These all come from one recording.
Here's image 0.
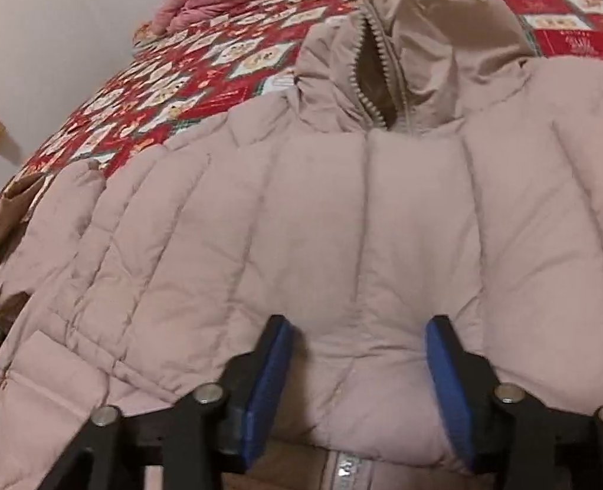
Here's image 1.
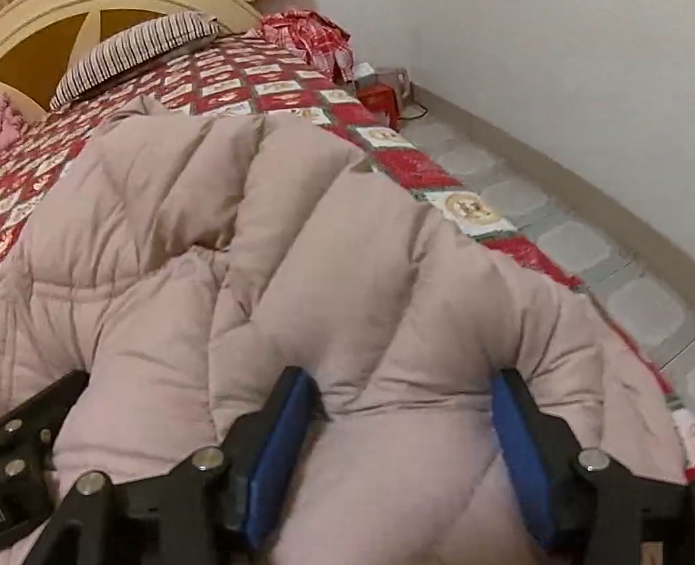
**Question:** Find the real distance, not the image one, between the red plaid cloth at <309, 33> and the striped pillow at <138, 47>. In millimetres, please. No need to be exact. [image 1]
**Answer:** 611 millimeters

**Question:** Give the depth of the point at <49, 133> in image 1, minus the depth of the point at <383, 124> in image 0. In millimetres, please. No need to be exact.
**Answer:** 711 millimeters

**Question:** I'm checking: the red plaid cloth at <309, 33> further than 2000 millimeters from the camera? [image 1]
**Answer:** no

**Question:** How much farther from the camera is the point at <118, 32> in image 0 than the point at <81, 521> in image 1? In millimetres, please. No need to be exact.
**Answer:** 1616 millimeters

